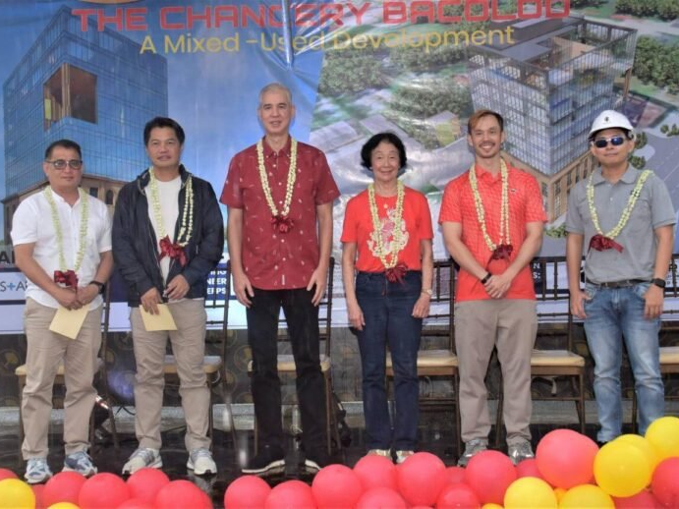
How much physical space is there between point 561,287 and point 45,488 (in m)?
2.96

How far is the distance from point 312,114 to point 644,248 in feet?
6.38

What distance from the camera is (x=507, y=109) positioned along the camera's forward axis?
4.27 metres

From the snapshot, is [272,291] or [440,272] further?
[440,272]

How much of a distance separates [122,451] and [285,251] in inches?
60.6

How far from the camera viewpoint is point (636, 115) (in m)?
4.25

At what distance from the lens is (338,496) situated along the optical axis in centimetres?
214

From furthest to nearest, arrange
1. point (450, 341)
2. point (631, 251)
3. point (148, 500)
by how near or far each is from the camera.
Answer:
point (450, 341), point (631, 251), point (148, 500)

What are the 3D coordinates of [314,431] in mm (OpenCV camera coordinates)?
(-111, 804, 3469)

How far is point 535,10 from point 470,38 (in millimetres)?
386

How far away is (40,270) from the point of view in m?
3.53

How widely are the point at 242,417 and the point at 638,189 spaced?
2555 mm

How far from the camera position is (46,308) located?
356cm

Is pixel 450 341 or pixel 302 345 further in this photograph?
pixel 450 341

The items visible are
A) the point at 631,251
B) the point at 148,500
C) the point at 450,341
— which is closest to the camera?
the point at 148,500

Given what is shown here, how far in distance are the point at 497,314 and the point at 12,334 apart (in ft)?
9.54

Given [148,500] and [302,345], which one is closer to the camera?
[148,500]

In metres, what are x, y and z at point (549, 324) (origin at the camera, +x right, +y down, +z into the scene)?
(1.22, 0.41, 4.41)

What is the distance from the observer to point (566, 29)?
422cm

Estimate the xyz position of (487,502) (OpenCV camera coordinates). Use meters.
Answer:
(0.43, 0.72, 2.21)

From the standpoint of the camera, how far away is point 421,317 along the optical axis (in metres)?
3.45

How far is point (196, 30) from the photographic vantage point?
4.34m

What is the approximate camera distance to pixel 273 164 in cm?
349
